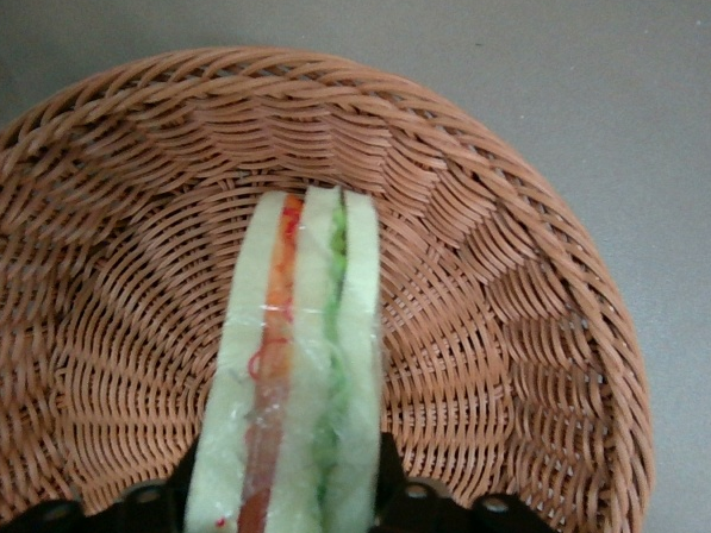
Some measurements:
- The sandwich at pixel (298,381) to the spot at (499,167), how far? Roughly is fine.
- Just about 10cm.
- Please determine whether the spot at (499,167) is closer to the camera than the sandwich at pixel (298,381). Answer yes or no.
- No.
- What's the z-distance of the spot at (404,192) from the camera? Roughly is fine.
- Approximately 19cm.
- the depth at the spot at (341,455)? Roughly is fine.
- It's about 13cm away.
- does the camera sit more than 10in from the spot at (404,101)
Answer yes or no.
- No.
